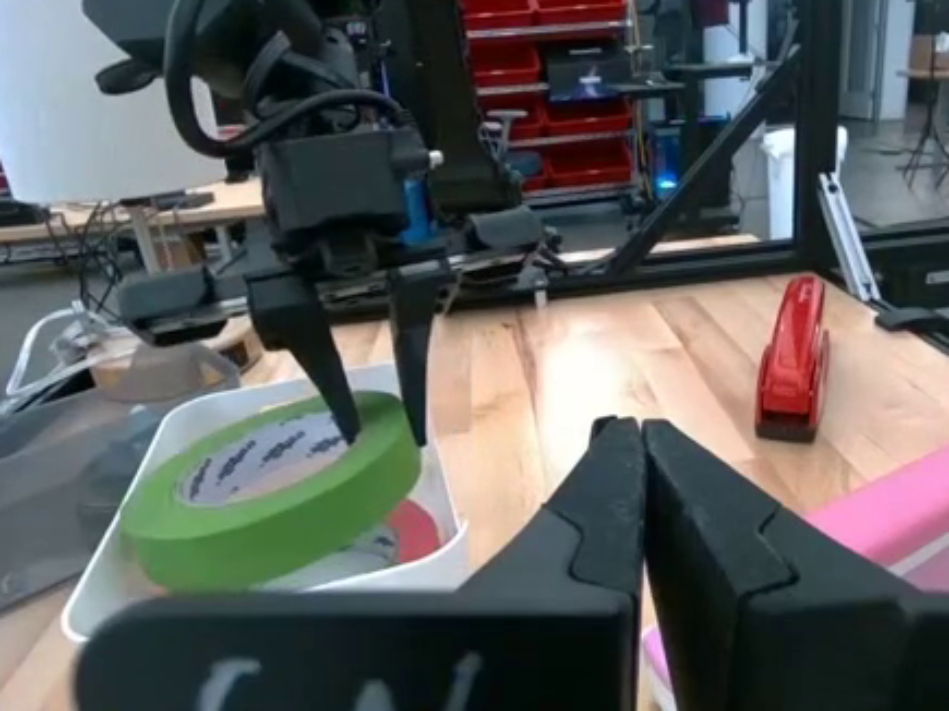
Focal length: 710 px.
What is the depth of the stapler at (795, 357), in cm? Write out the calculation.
Actual span ≈ 4.5 cm
Edge pixels: (765, 354), (828, 361)
Apparent span = sqrt((828 - 765)^2 + (361 - 354)^2) = 63 px
Depth = focal length * actual span / apparent span = 710 * 4.5 / 63 = 50.7 cm
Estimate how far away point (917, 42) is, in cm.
435.0
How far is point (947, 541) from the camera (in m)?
0.28
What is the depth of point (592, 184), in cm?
425.8
